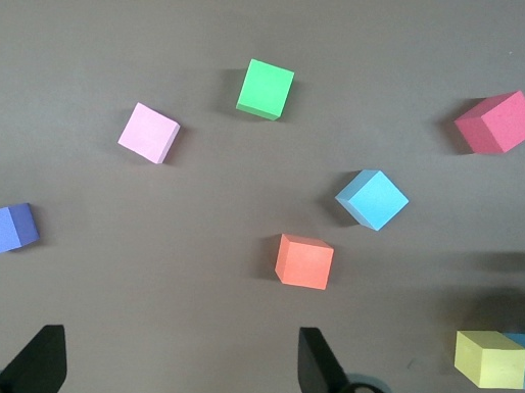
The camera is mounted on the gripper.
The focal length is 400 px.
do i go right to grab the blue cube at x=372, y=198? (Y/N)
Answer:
Y
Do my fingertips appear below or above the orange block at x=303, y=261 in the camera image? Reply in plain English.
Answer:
In the camera image, the fingertips are below the orange block at x=303, y=261.
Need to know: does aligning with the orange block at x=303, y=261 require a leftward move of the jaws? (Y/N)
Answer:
N
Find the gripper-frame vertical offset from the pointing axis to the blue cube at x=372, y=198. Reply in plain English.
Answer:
Roughly 3.2 cm up.
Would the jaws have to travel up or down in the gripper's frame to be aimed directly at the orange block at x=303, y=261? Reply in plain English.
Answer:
You'd move down.
